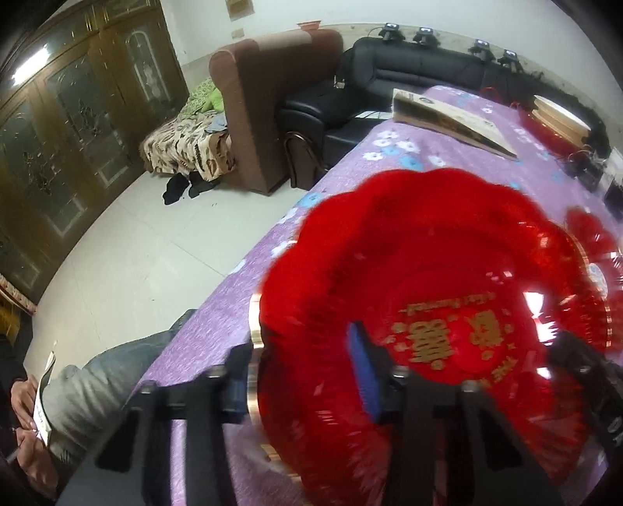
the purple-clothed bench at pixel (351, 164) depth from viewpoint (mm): 217
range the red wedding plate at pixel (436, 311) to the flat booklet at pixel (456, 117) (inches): 12.7
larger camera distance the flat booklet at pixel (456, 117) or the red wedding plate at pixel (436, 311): flat booklet
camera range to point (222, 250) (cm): 124.1
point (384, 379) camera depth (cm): 7.3
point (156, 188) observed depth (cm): 181.5
